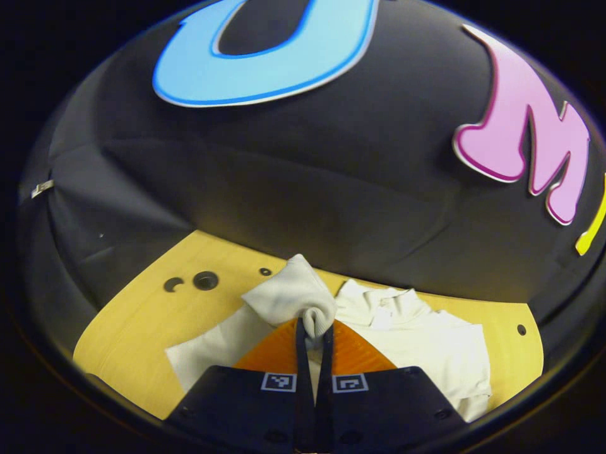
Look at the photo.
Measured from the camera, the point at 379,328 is 29.8 centimeters away.
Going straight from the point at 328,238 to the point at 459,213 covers 20.0 centimeters.
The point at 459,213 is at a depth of 20.3 centimeters.
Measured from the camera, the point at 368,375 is 5.9 centimeters away.
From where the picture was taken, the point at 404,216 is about 23.8 centimeters away.
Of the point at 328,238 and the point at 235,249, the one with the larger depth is the point at 235,249.
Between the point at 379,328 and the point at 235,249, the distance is 35.0 centimeters.
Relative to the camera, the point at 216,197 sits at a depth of 31.7 centimeters.
